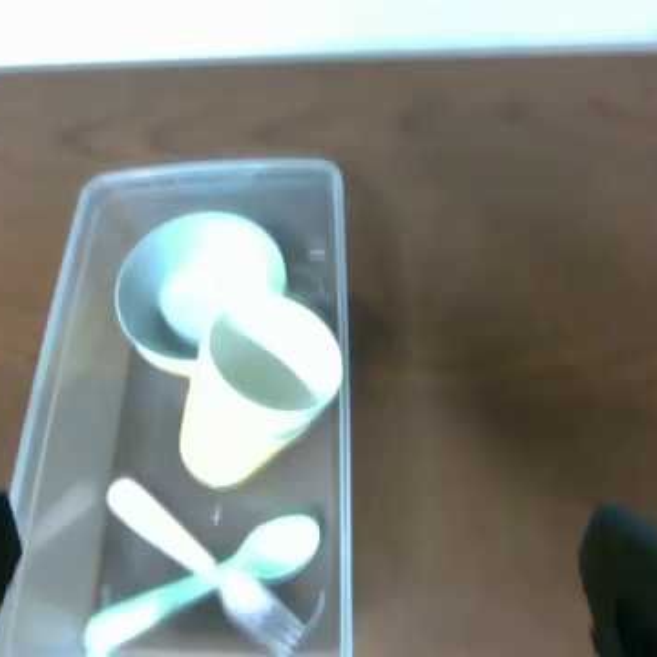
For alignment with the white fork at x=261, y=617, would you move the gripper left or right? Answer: left
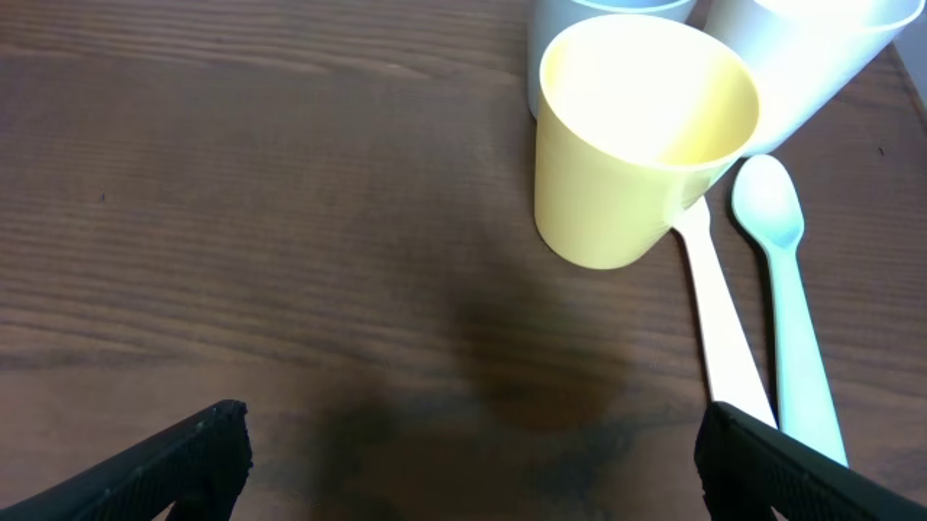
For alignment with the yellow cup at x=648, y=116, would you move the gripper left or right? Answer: right
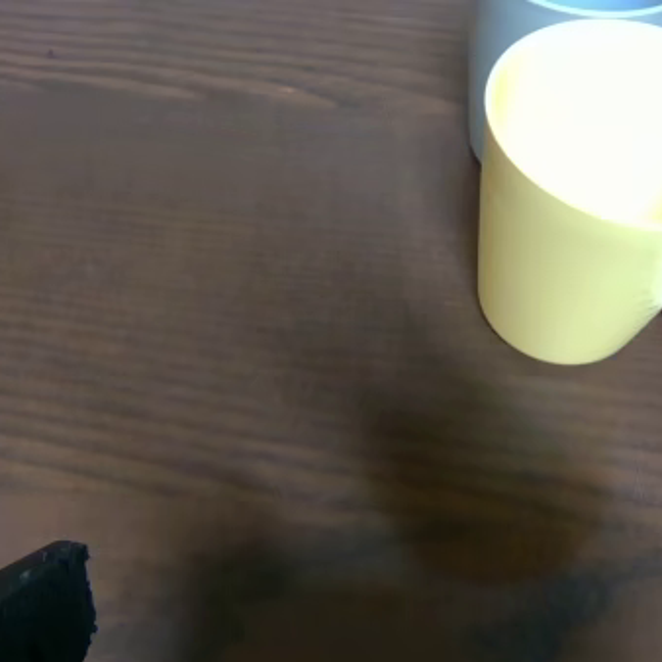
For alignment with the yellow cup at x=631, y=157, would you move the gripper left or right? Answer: right
